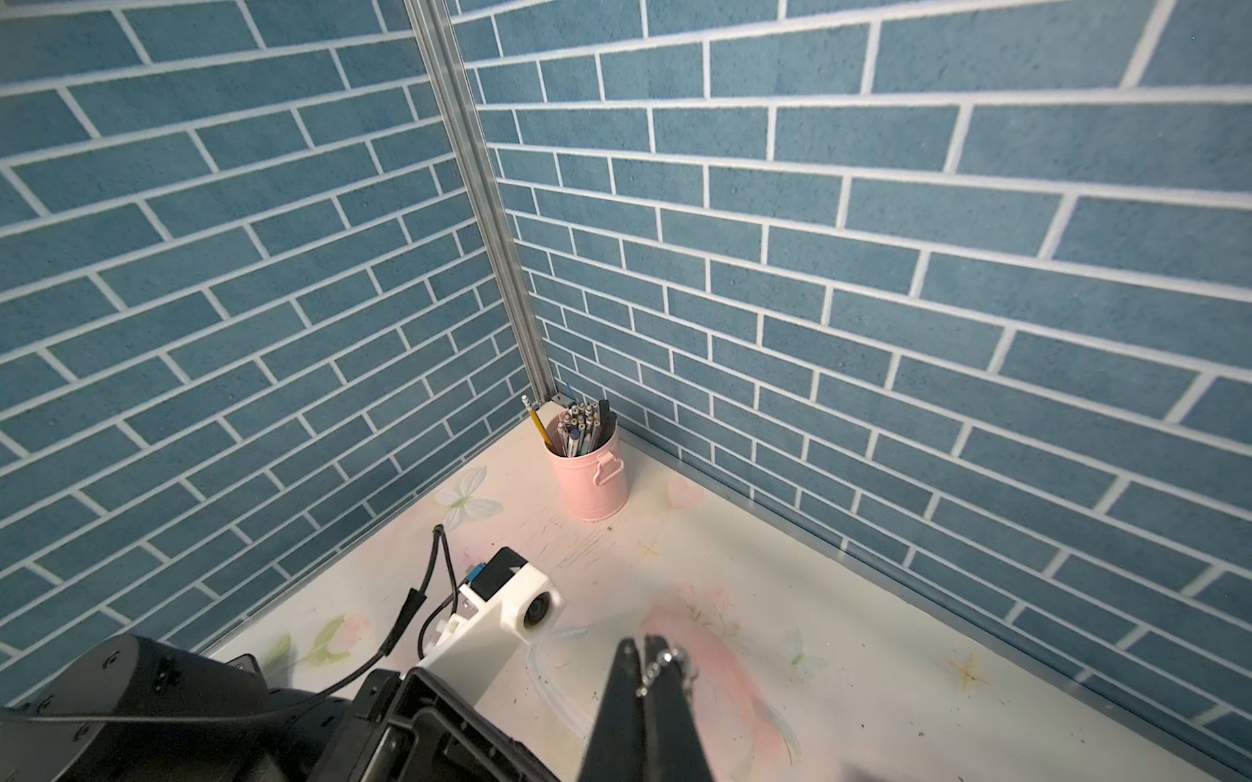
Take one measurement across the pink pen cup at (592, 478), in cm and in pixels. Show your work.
Physical size ≈ 8.3 cm
Edge pixels: (561, 490), (623, 468)
Size in pixels = sqrt((623 - 561)^2 + (490 - 468)^2) = 66 px
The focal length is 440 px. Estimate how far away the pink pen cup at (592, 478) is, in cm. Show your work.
Distance from the camera = focal length * physical size / size in pixels = 440 * 8.3 / 66 = 55.3 cm
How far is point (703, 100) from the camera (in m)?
0.364
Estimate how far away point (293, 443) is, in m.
0.568
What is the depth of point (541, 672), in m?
0.462
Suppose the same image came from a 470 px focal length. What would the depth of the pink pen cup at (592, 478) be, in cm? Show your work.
Distance from the camera = focal length * physical size / size in pixels = 470 * 8.3 / 66 = 59.1 cm
